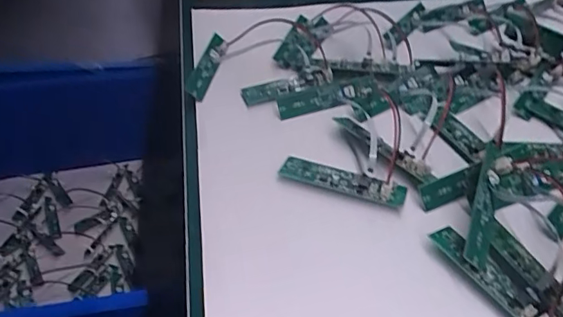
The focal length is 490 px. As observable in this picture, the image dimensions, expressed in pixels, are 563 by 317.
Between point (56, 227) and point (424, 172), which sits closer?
point (424, 172)

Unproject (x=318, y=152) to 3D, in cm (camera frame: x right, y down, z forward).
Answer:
(2.8, -0.4, 36.9)

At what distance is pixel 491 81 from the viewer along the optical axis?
0.40m

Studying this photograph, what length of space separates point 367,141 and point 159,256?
1.629 ft

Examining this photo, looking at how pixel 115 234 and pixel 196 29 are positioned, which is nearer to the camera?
pixel 196 29

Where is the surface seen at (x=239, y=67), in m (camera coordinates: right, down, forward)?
(-0.036, -0.077, 0.413)

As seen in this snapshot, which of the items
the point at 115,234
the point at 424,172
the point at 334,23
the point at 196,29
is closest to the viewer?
the point at 424,172

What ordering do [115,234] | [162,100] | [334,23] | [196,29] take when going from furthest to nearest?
1. [162,100]
2. [115,234]
3. [196,29]
4. [334,23]

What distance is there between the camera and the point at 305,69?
41.3cm

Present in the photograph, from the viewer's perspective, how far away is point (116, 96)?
0.84m

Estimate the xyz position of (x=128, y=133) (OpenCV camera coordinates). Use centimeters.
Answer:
(-29.8, -4.9, 95.0)

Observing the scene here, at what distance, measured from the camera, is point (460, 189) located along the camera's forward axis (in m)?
0.31

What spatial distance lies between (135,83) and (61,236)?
0.27 metres

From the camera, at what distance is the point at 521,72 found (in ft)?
1.35

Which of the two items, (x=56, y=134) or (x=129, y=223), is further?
(x=56, y=134)

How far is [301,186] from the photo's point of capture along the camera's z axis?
0.32 m

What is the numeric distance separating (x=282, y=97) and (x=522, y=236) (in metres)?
0.20

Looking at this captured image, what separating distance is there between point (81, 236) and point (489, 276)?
623mm

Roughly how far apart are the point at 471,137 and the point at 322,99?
115mm

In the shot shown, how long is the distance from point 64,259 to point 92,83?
289 millimetres

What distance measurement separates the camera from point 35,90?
814mm

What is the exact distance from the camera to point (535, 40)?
0.44 metres

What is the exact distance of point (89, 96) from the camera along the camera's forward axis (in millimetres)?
836
